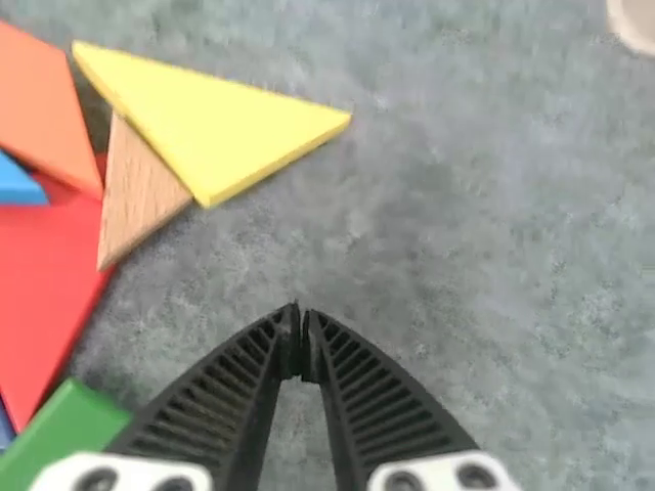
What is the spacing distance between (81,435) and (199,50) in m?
0.13

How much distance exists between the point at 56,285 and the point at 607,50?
0.867 ft

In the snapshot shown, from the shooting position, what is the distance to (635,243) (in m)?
0.21

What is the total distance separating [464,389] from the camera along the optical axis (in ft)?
0.56

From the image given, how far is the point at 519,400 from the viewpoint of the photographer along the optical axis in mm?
178

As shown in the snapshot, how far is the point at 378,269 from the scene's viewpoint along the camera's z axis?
17.2 cm

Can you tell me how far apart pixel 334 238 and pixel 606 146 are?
0.473ft

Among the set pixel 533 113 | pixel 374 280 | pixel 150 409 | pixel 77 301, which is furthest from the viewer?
pixel 533 113

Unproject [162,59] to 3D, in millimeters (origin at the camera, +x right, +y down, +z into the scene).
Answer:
(-57, -64, 166)

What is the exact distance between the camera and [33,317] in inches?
5.18

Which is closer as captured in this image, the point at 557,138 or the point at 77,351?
the point at 77,351

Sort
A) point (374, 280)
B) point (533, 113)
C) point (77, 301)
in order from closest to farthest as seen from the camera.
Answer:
point (77, 301) → point (374, 280) → point (533, 113)

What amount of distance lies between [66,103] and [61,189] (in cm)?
2.6

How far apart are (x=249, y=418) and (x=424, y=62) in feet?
0.55

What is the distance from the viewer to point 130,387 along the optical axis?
14.1 centimetres

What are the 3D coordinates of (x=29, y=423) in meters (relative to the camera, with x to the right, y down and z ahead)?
(-0.078, 0.049, 0.124)

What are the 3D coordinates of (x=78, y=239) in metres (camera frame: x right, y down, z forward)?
(-0.073, 0.000, 0.140)

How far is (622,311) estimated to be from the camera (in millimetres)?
201

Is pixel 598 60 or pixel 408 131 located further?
pixel 598 60

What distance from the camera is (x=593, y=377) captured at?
0.621 feet

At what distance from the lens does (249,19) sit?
17.9cm

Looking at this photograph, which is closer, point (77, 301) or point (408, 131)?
point (77, 301)

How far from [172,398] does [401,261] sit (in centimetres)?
10.7
